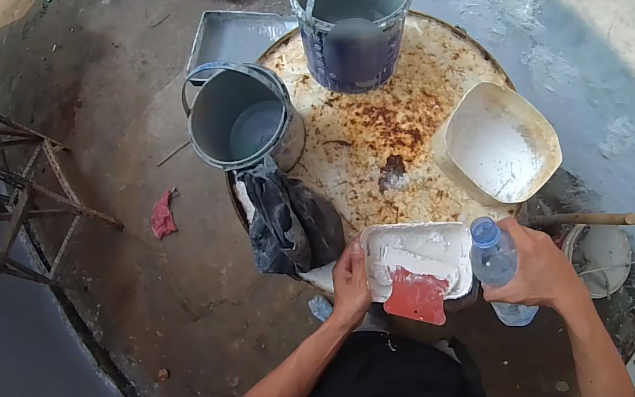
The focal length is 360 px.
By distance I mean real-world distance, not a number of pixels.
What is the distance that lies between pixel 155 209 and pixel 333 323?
4.559 ft

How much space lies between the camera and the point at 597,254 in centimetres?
115.0

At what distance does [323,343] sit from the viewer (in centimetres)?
47.5

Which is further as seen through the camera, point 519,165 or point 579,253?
point 579,253

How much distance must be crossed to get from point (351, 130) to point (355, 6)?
244mm

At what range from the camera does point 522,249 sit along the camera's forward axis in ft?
1.136

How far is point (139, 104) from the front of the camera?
69.27 inches

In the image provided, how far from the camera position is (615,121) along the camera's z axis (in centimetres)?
72.1

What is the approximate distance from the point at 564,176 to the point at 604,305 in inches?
30.82

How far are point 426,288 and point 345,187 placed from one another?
8.60 inches

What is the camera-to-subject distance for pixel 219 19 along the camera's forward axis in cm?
115.8

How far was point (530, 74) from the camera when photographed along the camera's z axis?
2.942 feet

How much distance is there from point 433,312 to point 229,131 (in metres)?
0.468

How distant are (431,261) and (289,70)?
0.439 metres

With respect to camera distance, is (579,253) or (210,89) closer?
(210,89)

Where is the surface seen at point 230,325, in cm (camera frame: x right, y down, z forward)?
(-41.6, 56.5, 151.9)

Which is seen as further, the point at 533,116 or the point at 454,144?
the point at 454,144

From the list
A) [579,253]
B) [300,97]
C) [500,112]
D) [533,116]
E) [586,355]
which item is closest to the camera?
[586,355]

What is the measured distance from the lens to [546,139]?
0.472m

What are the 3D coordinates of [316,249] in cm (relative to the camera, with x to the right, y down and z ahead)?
(-0.2, 7.4, 52.1)

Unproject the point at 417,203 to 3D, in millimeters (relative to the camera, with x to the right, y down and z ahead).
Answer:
(169, 9, 589)

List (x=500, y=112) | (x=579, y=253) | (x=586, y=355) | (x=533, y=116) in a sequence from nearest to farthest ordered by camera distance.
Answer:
(x=586, y=355)
(x=533, y=116)
(x=500, y=112)
(x=579, y=253)

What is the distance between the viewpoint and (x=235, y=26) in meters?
1.144
